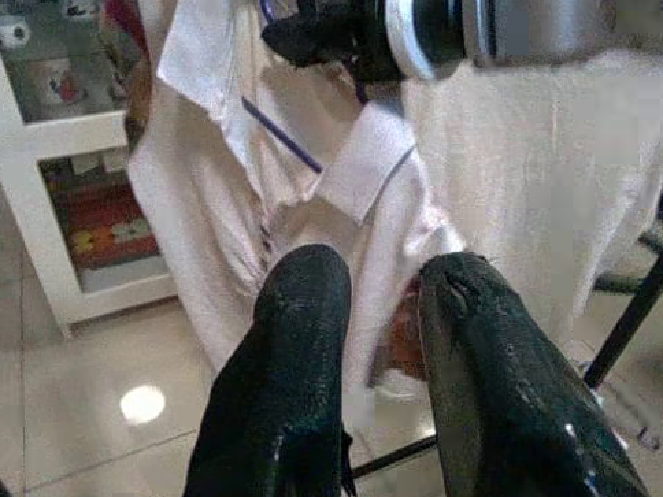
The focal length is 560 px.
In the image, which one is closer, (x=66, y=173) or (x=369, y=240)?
(x=369, y=240)

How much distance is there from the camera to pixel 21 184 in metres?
0.878

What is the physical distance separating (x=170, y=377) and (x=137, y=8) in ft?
2.474

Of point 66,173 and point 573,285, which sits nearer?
point 573,285

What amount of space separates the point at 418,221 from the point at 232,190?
180 mm

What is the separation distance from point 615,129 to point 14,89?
80.7 cm

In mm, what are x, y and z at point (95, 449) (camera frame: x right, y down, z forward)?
(-392, 335, 929)

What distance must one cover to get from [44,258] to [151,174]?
22.71 inches

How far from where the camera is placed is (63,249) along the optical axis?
3.170 ft

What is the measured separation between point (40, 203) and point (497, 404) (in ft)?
3.222

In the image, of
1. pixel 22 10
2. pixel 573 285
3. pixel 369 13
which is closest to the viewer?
pixel 369 13

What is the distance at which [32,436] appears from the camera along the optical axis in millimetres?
938

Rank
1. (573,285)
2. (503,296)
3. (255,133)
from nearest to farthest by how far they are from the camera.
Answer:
(503,296)
(255,133)
(573,285)

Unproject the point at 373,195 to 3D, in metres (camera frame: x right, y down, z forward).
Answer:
(0.025, -0.032, 0.333)

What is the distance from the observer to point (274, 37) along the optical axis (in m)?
0.316

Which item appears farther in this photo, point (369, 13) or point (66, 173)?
point (66, 173)

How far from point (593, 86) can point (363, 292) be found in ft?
0.965

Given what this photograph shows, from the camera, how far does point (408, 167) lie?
0.326 meters

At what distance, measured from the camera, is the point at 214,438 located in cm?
6.5

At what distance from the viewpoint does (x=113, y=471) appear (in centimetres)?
90.7

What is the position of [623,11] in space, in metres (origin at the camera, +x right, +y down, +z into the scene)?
(0.112, -0.091, 0.207)

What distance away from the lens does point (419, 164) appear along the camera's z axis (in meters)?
0.328

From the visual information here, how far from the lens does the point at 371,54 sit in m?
0.288
